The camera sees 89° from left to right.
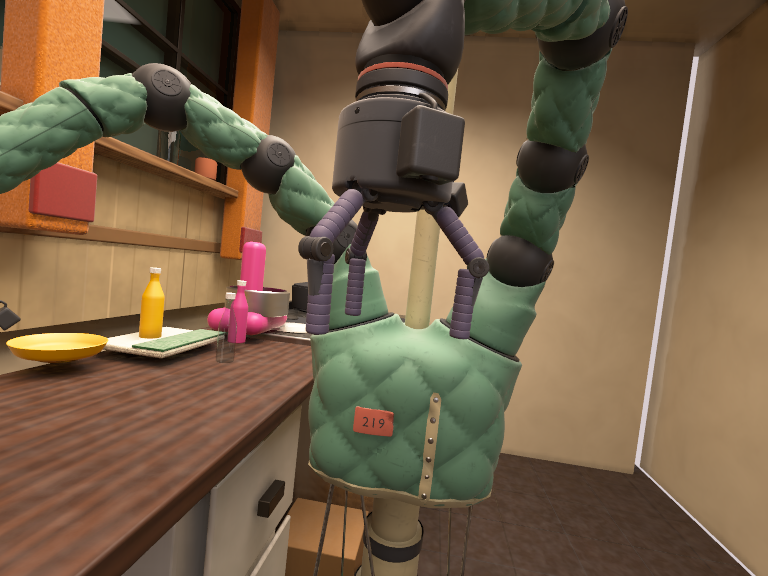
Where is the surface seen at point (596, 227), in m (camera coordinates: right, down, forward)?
(1.479, -0.421, 2.704)

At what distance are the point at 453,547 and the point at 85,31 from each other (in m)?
2.520

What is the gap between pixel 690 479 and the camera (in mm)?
2331

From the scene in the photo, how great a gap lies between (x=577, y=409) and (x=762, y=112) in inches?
80.53

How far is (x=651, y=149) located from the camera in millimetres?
2640

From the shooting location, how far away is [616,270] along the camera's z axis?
8.848 ft

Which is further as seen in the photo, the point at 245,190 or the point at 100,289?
the point at 245,190

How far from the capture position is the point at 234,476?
0.810 metres

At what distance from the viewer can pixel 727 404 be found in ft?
6.941

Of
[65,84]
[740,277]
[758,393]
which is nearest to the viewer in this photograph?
[65,84]

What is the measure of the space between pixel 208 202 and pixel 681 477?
3.433 metres

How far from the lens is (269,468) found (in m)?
1.002

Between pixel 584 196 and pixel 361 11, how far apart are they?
1.983 metres

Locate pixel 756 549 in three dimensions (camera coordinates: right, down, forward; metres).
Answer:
(1.765, 1.239, 1.841)

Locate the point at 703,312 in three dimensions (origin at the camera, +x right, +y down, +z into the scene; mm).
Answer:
(1961, 150, 2385)

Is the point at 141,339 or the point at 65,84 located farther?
the point at 141,339

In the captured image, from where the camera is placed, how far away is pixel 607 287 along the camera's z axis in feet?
8.887

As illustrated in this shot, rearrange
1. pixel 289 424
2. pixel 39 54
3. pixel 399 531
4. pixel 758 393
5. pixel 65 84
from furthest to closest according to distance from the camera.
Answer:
pixel 758 393
pixel 39 54
pixel 289 424
pixel 399 531
pixel 65 84

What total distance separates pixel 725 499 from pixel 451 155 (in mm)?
2816

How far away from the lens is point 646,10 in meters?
2.339

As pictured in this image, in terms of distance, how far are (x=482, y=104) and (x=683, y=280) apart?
71.85 inches

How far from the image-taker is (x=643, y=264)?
8.768 feet
